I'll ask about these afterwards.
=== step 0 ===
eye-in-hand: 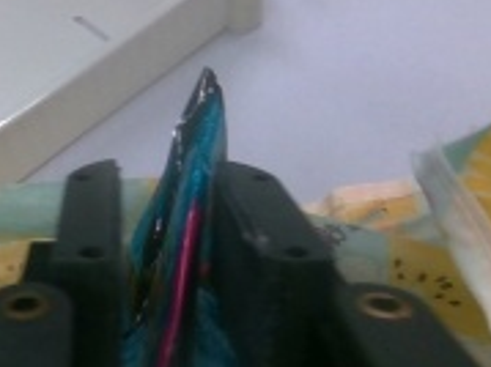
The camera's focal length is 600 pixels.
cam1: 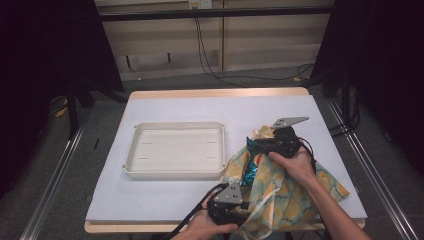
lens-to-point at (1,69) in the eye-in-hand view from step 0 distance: 24 cm
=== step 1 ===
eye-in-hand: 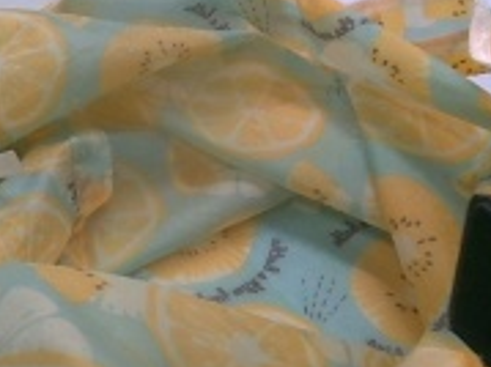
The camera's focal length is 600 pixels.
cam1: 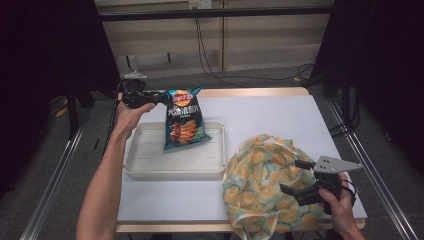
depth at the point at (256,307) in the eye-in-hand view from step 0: 8 cm
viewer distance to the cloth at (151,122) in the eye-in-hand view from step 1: 21 cm
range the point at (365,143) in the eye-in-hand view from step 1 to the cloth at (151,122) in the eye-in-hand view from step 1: 7 cm
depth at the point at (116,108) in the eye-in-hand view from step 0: 23 cm
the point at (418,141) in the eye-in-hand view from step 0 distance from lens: 23 cm
